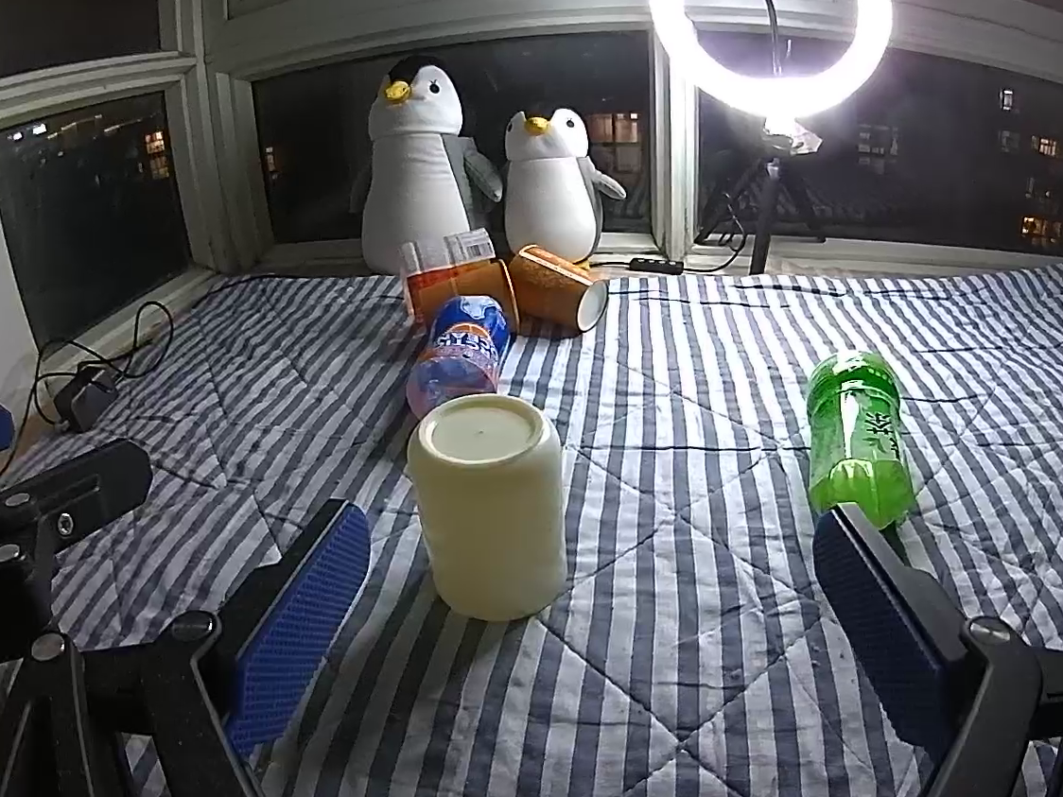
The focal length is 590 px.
Input: The cream plastic cup near 483,457: how wide? (in centimeters)
Output: To fit around the cream plastic cup near 483,457, the fingers should spread 6.7 cm.
Input: Say the depth of the striped quilt near 678,738. (in centimeters)
Output: The striped quilt near 678,738 lies at roughly 20.5 cm from the camera.
Input: Measure the green bottle near 851,393 to the striped quilt near 678,738, straight line. (in centimeters)
Output: Straight-line distance, the green bottle near 851,393 to the striped quilt near 678,738: 22.9 cm.
Input: Along the viewing direction, how far away is the cream plastic cup near 483,457? (in centimeters)
Output: The cream plastic cup near 483,457 has a depth from the camera of 24.5 cm.
